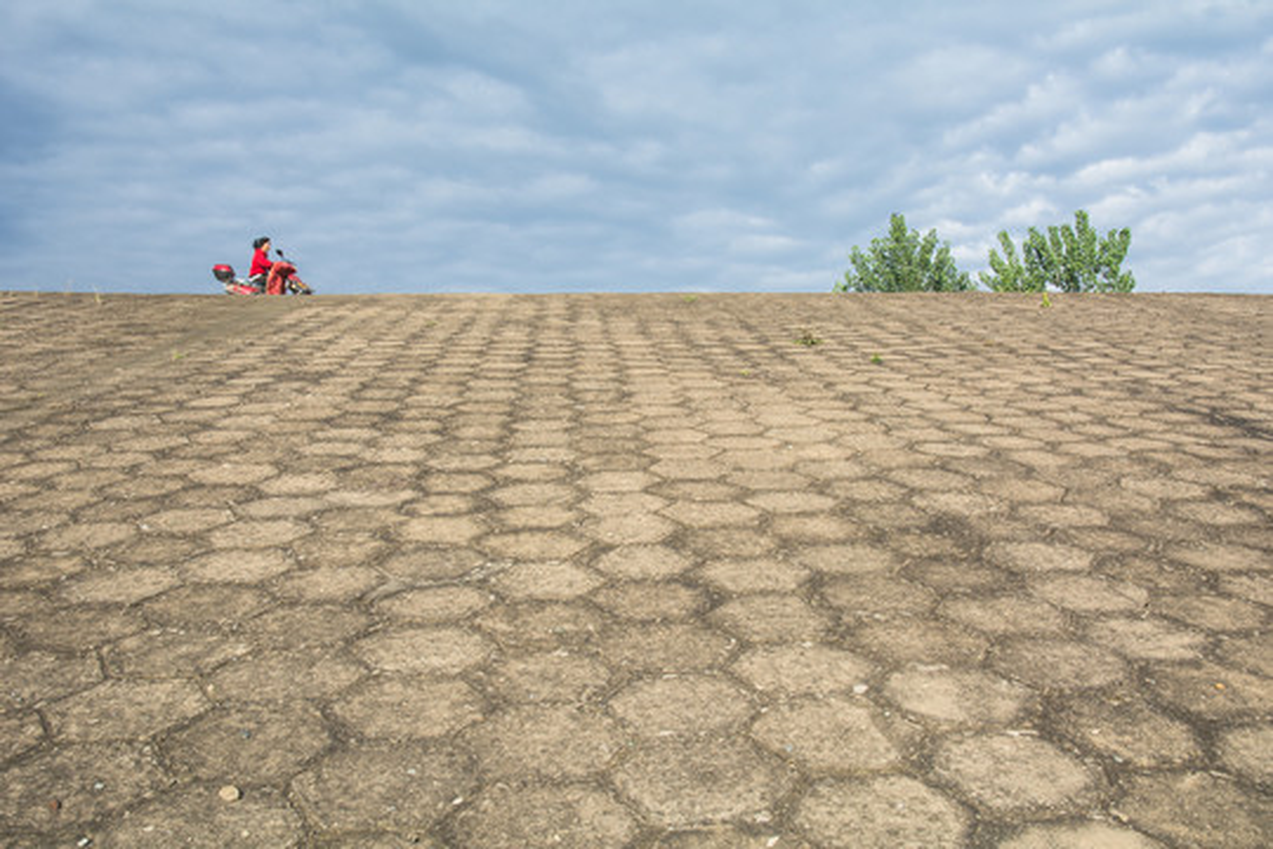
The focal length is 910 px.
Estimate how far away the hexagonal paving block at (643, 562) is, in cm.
215.4
